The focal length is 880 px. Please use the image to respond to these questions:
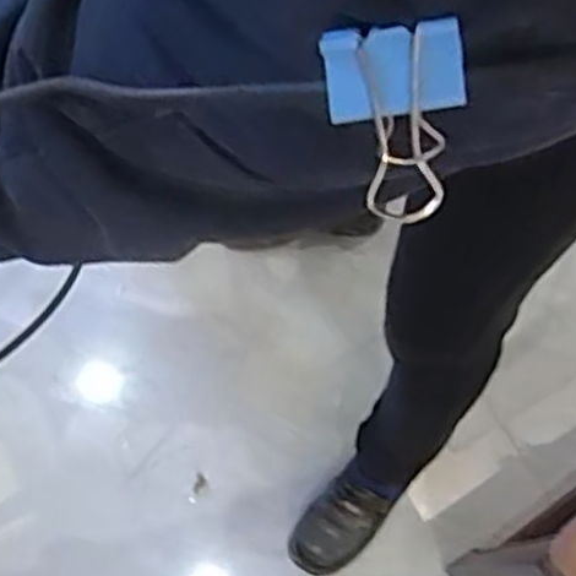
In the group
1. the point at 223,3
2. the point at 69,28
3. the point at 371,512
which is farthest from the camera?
the point at 371,512

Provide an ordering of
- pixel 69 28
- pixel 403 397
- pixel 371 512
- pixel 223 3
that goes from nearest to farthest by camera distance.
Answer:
pixel 223 3
pixel 69 28
pixel 403 397
pixel 371 512

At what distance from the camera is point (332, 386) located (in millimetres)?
1194

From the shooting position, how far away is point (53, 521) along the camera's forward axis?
1.142 metres

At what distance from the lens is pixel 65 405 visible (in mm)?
1171

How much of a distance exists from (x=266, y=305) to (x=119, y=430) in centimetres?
25.7

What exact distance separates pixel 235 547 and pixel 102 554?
0.172m

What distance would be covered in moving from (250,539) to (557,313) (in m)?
0.503

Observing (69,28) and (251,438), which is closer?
(69,28)

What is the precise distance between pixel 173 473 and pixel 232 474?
7.8cm

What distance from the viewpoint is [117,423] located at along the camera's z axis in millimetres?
1173

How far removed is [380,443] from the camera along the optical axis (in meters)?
1.006

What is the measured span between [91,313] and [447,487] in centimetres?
52.7

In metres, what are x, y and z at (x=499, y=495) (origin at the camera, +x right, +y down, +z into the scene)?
(0.281, 0.276, 1.158)

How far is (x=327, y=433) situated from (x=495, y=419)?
227 millimetres

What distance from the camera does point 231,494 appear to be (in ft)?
3.773

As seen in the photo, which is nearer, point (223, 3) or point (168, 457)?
point (223, 3)

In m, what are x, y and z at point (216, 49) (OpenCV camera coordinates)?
(-0.017, -0.056, 0.208)

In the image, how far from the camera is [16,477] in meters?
1.148

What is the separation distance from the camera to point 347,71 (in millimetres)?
164

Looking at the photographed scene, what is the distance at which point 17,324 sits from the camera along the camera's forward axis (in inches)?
46.02

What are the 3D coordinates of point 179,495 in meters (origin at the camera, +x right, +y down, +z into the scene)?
(-0.142, 0.272, 1.153)

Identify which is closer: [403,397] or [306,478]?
[403,397]
